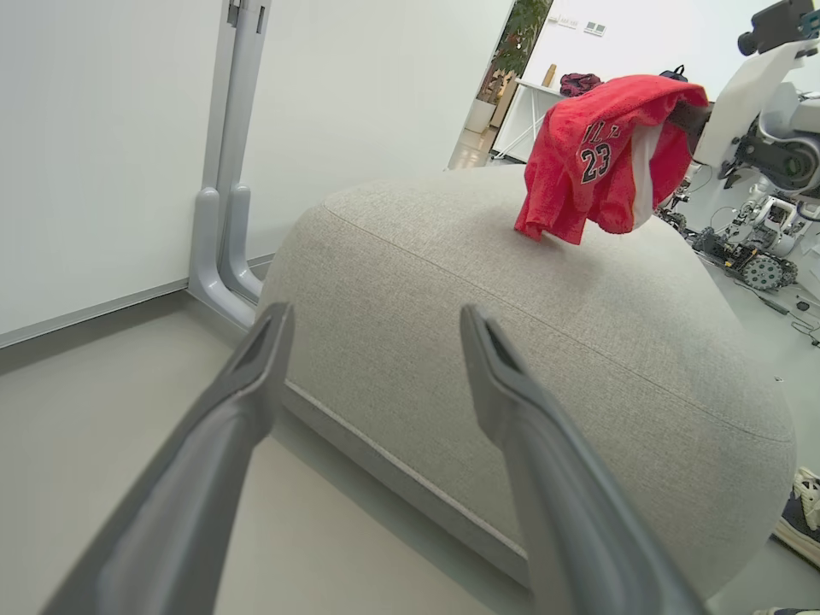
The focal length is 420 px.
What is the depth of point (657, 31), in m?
3.236
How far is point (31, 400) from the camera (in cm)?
52.2
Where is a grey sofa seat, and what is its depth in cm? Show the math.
Location: (543, 342)
Edges: (311, 207), (772, 528)
Span in pixels = sqrt((772 - 311)^2 + (528 - 207)^2) = 562 px
Actual span ≈ 53.8 cm
Depth = focal length * actual span / span in pixels = 420 * 53.8 / 562 = 40.2 cm
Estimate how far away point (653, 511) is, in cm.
34.3
